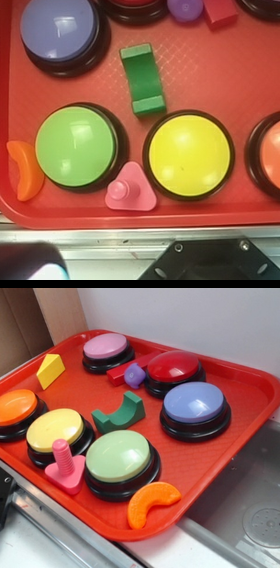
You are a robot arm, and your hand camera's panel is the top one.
Width of the yellow button located at (188, 154) please. Round it. Tell me briefly.
Looks like 8 centimeters.

Taking depth into account, what's the distance between the orange crescent located at (25, 170) and the yellow button located at (188, 154)? Round it. Tell me briefly.
About 16 centimeters.

